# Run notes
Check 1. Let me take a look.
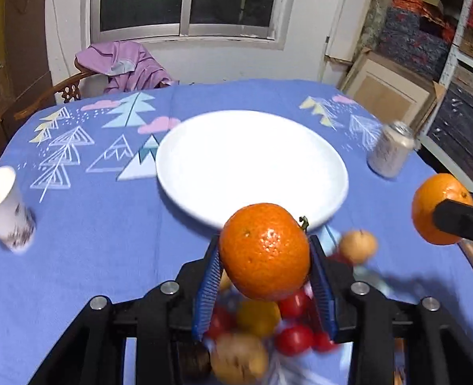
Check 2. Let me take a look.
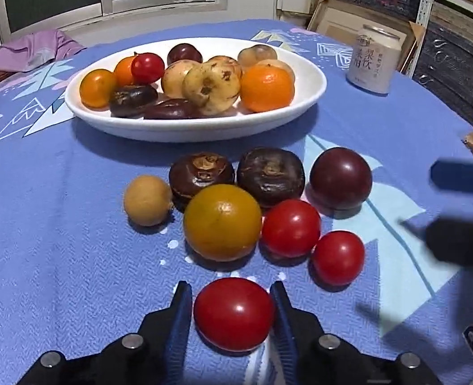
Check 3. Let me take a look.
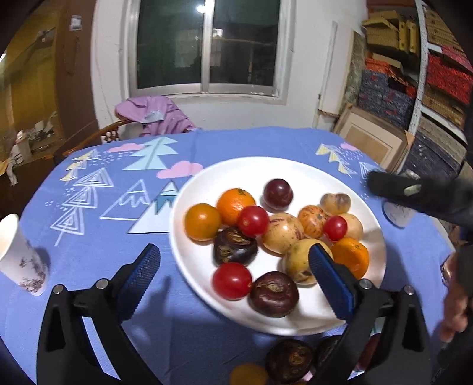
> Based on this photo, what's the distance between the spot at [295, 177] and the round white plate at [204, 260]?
It's about 195 millimetres.
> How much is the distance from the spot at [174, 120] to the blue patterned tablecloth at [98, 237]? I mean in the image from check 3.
About 761 millimetres, straight-line.
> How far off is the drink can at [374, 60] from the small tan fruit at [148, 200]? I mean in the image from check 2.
The distance is about 327 millimetres.
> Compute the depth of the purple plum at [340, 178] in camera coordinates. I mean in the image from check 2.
The camera is 150 millimetres from the purple plum at [340, 178].
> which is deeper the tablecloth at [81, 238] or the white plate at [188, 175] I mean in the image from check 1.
The white plate, it's more distant.
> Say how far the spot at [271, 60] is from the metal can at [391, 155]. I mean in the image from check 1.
Approximately 1213 millimetres.
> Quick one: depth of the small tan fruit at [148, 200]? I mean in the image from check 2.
It's roughly 138 millimetres from the lens.
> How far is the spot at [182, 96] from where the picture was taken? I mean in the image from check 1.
Somewhere near 498 millimetres.
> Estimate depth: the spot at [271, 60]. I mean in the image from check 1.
It's about 1306 millimetres away.
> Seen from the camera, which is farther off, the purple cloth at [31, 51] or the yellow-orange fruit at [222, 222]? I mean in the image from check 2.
The purple cloth is further away.
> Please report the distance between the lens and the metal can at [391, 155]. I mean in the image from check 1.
Depth: 338 millimetres.
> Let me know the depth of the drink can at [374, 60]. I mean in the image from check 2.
Approximately 296 millimetres.
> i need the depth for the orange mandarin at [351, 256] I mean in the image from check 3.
134 millimetres or so.
